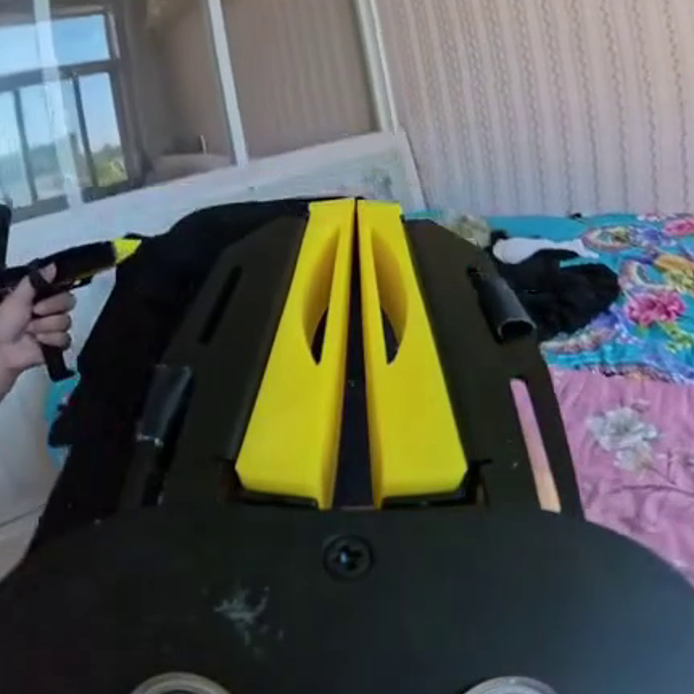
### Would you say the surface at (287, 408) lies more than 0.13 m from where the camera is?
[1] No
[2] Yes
1

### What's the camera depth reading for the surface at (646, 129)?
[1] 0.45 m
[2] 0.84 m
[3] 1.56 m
3

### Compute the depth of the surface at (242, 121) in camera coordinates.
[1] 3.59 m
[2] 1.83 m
2

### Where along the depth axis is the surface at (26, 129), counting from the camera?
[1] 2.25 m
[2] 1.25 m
2

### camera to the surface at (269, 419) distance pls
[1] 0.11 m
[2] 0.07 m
2

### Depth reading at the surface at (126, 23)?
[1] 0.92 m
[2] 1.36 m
2

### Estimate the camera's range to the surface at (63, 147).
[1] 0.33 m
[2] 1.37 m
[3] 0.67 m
2

